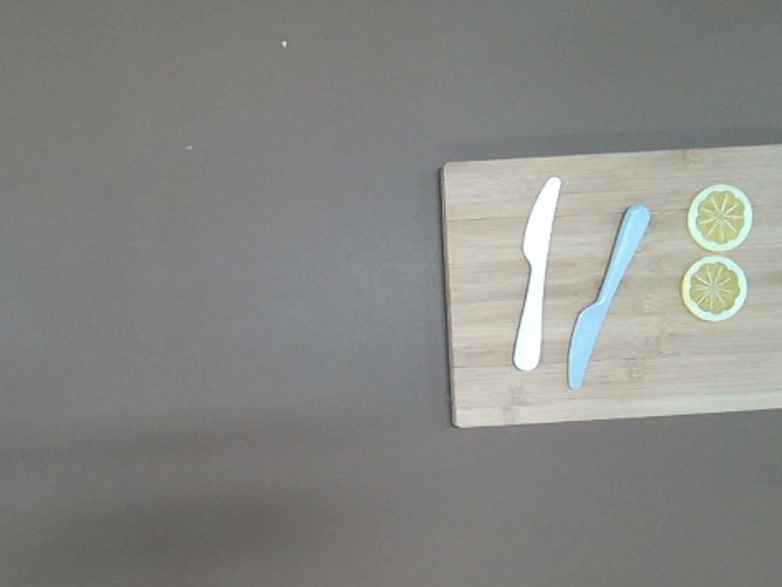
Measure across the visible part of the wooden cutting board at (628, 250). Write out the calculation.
Real size: about 23.7 cm
Edge pixels: (623, 153), (637, 414)
Size in the image = sqrt((637 - 623)^2 + (414 - 153)^2) = 261 px
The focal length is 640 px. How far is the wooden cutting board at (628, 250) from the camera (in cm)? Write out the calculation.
Depth = focal length * real size / size in the image = 640 * 23.7 / 261 = 58.1 cm
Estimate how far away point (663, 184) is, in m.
0.57
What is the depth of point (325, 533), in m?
0.60
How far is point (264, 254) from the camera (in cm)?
58.7
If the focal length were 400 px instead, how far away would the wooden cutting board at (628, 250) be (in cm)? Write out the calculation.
Depth = focal length * real size / size in the image = 400 * 23.7 / 261 = 36.3 cm
